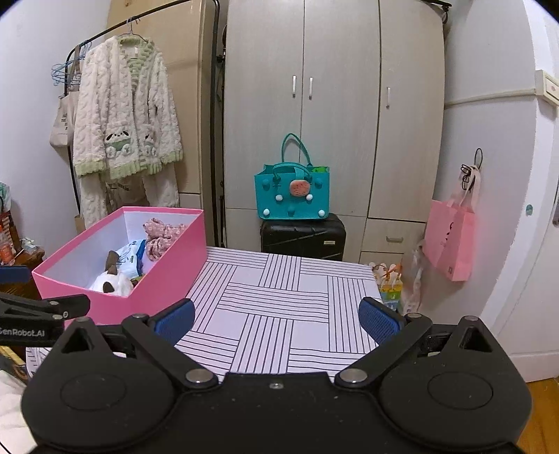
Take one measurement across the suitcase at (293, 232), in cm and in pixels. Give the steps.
Actual size ~ 35.4 cm
Endpoints: (260, 229), (345, 238)
Apparent size = sqrt((345 - 260)**2 + (238 - 229)**2) = 85 px
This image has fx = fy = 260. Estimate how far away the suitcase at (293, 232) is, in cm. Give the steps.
Distance from the camera = focal length * actual size / apparent size = 260 * 35.4 / 85 = 108.3 cm
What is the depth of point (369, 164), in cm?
111.6
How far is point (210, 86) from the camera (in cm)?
118.7
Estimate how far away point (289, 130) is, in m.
1.083
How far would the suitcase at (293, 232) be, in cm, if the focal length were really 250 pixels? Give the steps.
Distance from the camera = focal length * actual size / apparent size = 250 * 35.4 / 85 = 104.1 cm
